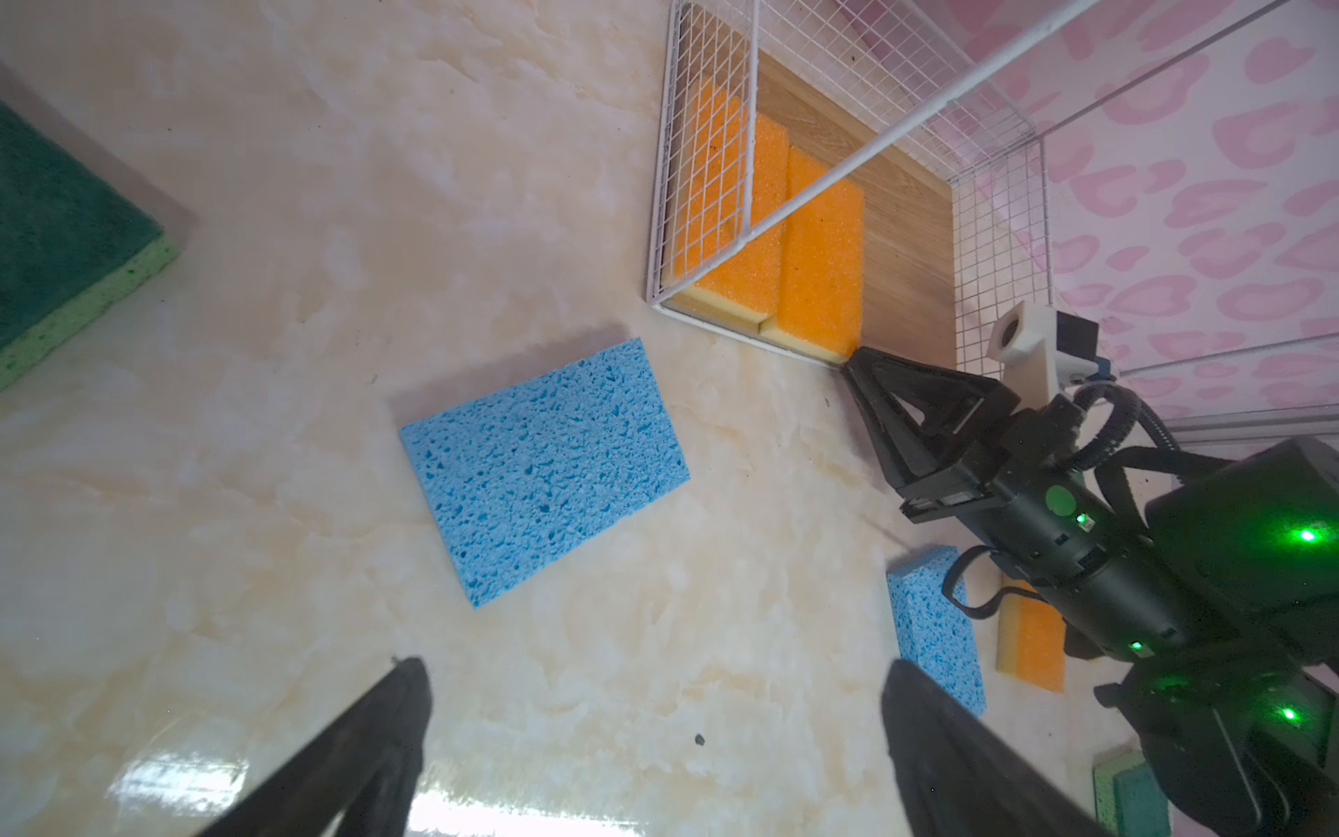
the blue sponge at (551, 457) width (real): 2.9 inches
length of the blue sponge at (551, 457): 4.6 inches
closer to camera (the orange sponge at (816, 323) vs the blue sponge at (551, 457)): the blue sponge
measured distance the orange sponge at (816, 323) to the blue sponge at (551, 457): 7.1 inches
